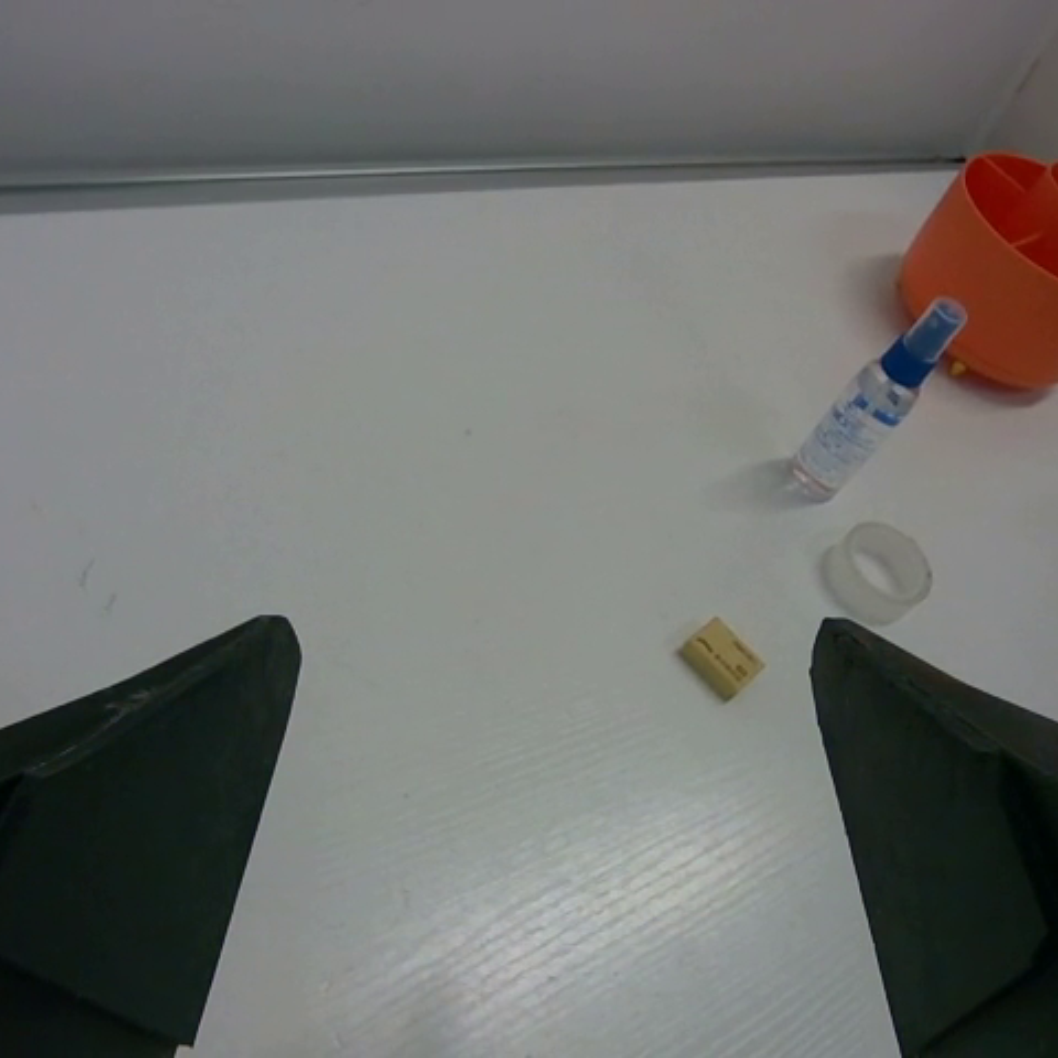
> Does the width of the tan block eraser exceed 7 centimeters?
1. No 2. Yes
1.
